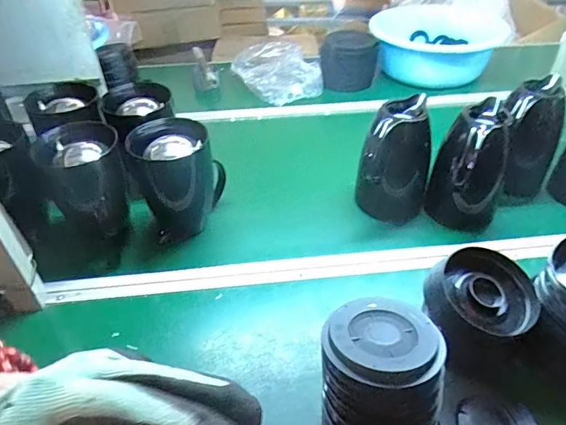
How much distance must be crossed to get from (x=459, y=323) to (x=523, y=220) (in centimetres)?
36.7

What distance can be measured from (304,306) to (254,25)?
1614mm

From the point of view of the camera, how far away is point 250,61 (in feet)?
4.263

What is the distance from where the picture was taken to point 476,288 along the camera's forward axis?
1.832ft

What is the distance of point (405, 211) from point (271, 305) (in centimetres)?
35.2

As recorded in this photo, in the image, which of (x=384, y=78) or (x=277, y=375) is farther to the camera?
(x=384, y=78)

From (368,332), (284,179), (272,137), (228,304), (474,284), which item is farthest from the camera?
(272,137)

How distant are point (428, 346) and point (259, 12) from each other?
181.1 centimetres

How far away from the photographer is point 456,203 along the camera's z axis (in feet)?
2.570

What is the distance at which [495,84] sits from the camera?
4.244 feet

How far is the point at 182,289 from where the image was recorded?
27.81 inches

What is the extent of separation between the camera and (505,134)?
2.355 ft

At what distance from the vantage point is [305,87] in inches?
46.80

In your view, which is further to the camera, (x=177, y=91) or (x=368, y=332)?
(x=177, y=91)

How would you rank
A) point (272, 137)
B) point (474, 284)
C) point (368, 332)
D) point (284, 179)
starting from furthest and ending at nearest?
1. point (272, 137)
2. point (284, 179)
3. point (474, 284)
4. point (368, 332)

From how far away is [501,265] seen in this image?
0.560 meters

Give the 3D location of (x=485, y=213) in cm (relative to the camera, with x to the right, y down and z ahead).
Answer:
(37.9, 0.2, 81.5)

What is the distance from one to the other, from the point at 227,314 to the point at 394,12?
45.51 inches

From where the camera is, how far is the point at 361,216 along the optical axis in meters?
0.867

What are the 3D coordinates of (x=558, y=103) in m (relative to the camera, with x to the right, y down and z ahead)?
(0.507, -0.200, 0.804)

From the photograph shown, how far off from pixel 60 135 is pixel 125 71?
0.477 metres

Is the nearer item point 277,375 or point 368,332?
point 368,332

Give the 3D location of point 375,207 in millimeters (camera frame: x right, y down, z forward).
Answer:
(179, -11, 847)
